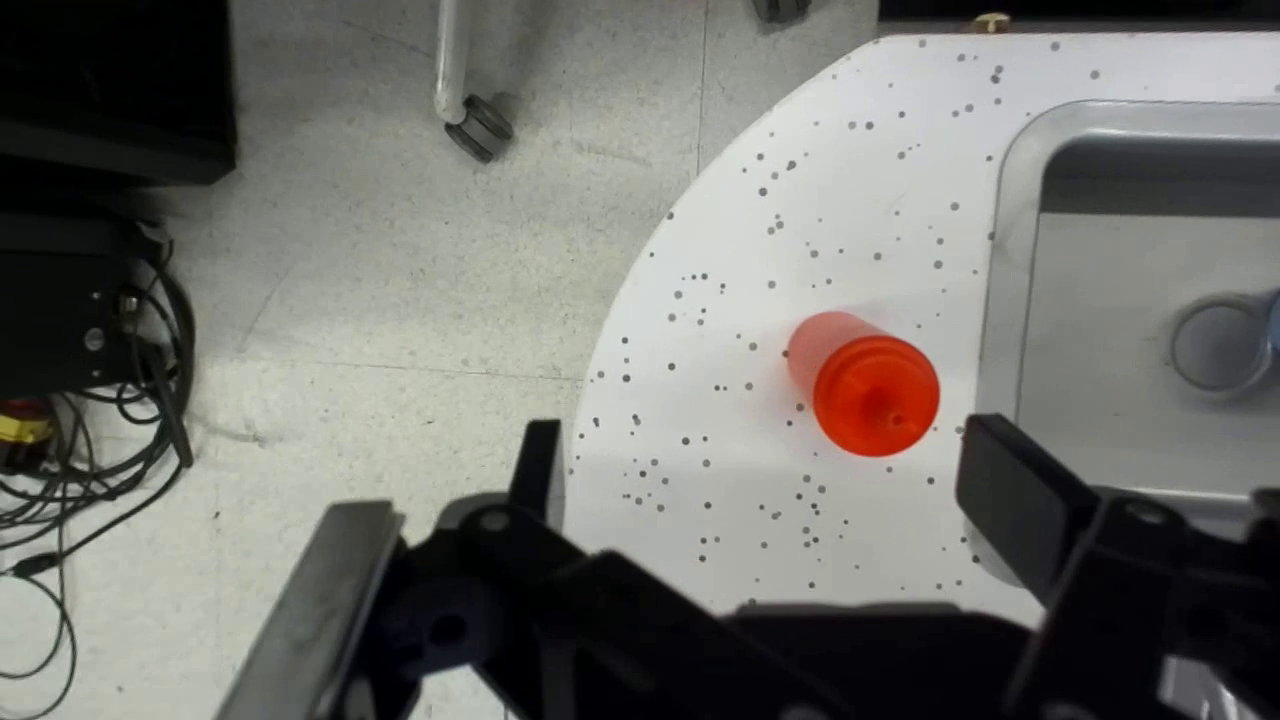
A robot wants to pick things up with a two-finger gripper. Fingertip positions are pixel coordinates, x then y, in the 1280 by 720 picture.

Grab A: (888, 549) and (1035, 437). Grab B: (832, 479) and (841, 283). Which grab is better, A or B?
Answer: B

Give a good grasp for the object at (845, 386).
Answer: [[799, 448], [929, 318]]

